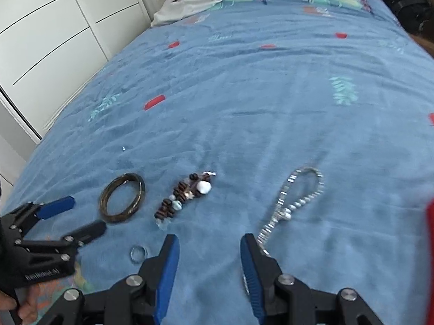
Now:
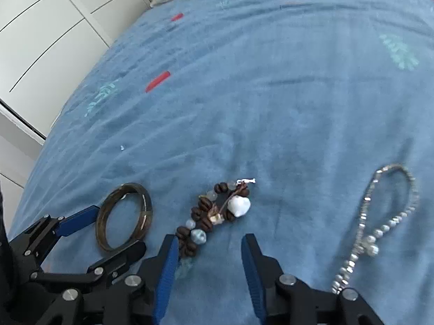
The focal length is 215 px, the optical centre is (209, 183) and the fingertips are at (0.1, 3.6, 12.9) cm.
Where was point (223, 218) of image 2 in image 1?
[193, 194]
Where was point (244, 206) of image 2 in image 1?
[207, 187]
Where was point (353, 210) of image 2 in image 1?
[275, 192]
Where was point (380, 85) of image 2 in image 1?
[314, 116]
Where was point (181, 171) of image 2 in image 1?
[168, 166]
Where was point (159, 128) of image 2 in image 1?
[153, 137]
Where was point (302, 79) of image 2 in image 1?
[257, 112]
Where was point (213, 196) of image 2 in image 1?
[188, 181]
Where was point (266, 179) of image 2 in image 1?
[222, 172]
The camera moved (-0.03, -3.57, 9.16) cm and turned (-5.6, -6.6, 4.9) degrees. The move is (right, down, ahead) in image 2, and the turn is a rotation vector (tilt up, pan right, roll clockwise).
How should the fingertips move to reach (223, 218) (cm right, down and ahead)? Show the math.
Match in image 1: (193, 194)
Lens distortion: small
Corrected for the turn = (193, 194) rotated by (5.6, 6.6, -4.9) degrees = (218, 173)
Disparity in y = 173 − 218 = -45 px
Pixels from centre = 173 − 183 = -10 px
Depth = (focal length × move down − pixels from centre × move ahead) ÷ disparity = (215 × (-3.57) − (-10) × 9.16) ÷ (-45) = (-767.55 − (-91.6)) ÷ (-45) = -675.95 ÷ (-45) = 15.0 cm
Right of the camera = (x − centre x) × depth ÷ focal length = (223 − 209) × 15.0 ÷ 215 = 1.0 cm
Down from the camera = (y − centre y) × depth ÷ focal length = (218 − 183) × 15.0 ÷ 215 = 2.4 cm
From the fingertips = (right, down, depth) − fingertips = (1.0, 2.4, 15.0) − (0.1, 3.6, 12.9) = (0.9, -1.2, 2.1) cm
If I closed now, would that point be between the fingertips? no
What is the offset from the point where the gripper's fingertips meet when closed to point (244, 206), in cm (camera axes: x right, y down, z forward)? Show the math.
Match in image 1: (207, 187)
Lens distortion: small
Corrected for the turn = (207, 187) rotated by (5.6, 6.6, -4.9) degrees = (231, 165)
Disparity in y = 165 − 206 = -41 px
Pixels from centre = 165 − 183 = -18 px
Depth = (focal length × move down − pixels from centre × move ahead) ÷ disparity = (215 × (-3.57) − (-18) × 9.16) ÷ (-41) = (-767.55 − (-164.88)) ÷ (-41) = -602.67 ÷ (-41) = 14.7 cm
Right of the camera = (x − centre x) × depth ÷ focal length = (244 − 209) × 14.7 ÷ 215 = 2.4 cm
Down from the camera = (y − centre y) × depth ÷ focal length = (206 − 183) × 14.7 ÷ 215 = 1.6 cm
From the fingertips = (right, down, depth) − fingertips = (2.4, 1.6, 14.7) − (0.1, 3.6, 12.9) = (2.3, -2.0, 1.8) cm
If I closed now, would that point be between the fingertips? no
